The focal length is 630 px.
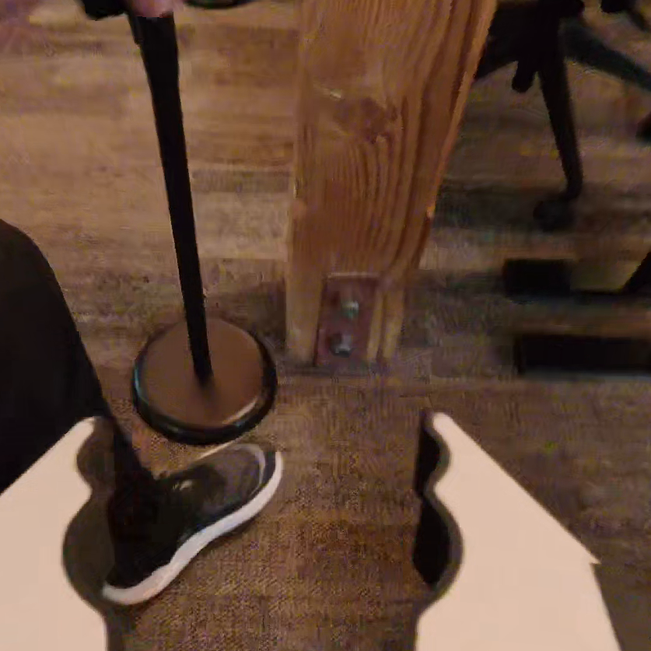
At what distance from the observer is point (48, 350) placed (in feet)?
1.362

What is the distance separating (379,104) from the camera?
774 millimetres

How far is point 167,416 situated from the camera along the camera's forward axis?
38.94 inches

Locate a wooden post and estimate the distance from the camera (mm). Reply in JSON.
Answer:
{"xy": [373, 96], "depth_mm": 767}

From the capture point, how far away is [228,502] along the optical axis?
2.809 ft

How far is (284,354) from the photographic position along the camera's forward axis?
1.124 m

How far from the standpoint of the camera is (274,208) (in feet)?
4.446

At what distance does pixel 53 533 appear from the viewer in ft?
0.282

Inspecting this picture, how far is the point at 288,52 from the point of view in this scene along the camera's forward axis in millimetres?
1687
